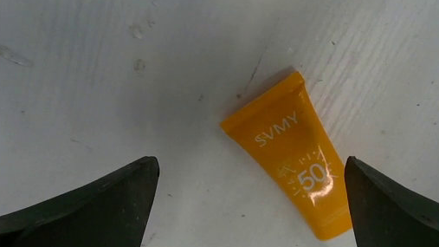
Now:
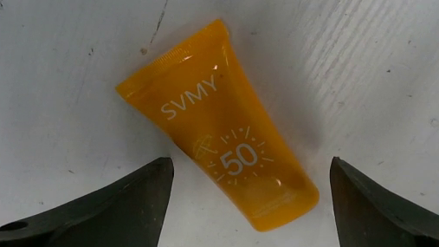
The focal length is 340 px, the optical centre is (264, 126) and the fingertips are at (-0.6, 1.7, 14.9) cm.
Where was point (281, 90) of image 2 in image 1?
[339, 123]
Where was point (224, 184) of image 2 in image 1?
[299, 197]
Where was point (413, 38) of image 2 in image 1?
[435, 80]
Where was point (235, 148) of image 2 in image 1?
[309, 168]
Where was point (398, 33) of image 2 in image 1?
[424, 76]
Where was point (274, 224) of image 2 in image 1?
[337, 231]
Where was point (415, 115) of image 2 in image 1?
out of view
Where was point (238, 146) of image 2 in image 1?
[311, 165]
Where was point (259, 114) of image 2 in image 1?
[326, 141]
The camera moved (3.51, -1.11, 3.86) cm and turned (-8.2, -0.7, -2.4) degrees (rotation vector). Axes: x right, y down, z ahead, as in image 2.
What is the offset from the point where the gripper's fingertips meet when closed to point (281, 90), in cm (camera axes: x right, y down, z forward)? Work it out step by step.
In image 1: (339, 123)
Lens distortion: small
Corrected for the turn = (339, 123) rotated by (8.2, 0.7, 2.4) degrees = (345, 77)
Parallax in x = 345 − 281 = 64 px
Pixels from centre = 345 − 264 = 81 px
Depth = (focal length × move right − pixels from centre × move ahead) / parallax = (340 × 3.51 − 81 × 3.86) / 64 = (1193.4 − 312.66) / 64 = 880.74 / 64 = 13.8 cm
Right of the camera = (x − centre x) × depth / focal length = (281 − 264) × 13.8 / 340 = 0.7 cm
Down from the camera = (y − centre y) × depth / focal length = (90 − 126) × 13.8 / 340 = -1.5 cm
From the fingertips = (right, down, depth) − fingertips = (0.7, -1.5, 13.8) − (-0.6, 1.7, 14.9) = (1.3, -3.2, -1.1) cm
Would the fingertips close on that exact spot? no
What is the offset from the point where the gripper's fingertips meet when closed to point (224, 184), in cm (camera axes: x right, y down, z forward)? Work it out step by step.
In image 1: (299, 197)
Lens distortion: small
Corrected for the turn = (299, 197) rotated by (8.2, 0.7, 2.4) degrees = (301, 149)
Parallax in x = 301 − 224 = 77 px
Pixels from centre = 301 − 264 = 37 px
Depth = (focal length × move right − pixels from centre × move ahead) / parallax = (340 × 3.51 − 37 × 3.86) / 77 = (1193.4 − 142.82) / 77 = 1050.58 / 77 = 13.6 cm
Right of the camera = (x − centre x) × depth / focal length = (224 − 264) × 13.6 / 340 = -1.6 cm
Down from the camera = (y − centre y) × depth / focal length = (184 − 126) × 13.6 / 340 = 2.3 cm
From the fingertips = (right, down, depth) − fingertips = (-1.6, 2.3, 13.6) − (-0.6, 1.7, 14.9) = (-1.0, 0.6, -1.3) cm
Would the fingertips close on that exact spot? yes
